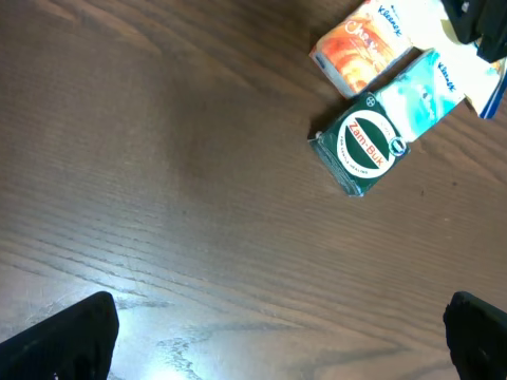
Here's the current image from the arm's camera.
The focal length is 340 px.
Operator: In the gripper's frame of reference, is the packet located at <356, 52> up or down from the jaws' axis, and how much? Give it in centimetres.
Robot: Up 5.1 cm.
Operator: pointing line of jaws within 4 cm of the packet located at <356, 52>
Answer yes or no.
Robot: No.
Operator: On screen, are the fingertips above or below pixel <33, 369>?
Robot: Above.
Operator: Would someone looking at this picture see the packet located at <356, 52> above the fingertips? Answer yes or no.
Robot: Yes.
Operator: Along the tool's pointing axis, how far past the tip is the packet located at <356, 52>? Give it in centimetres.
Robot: Approx. 22.6 cm.
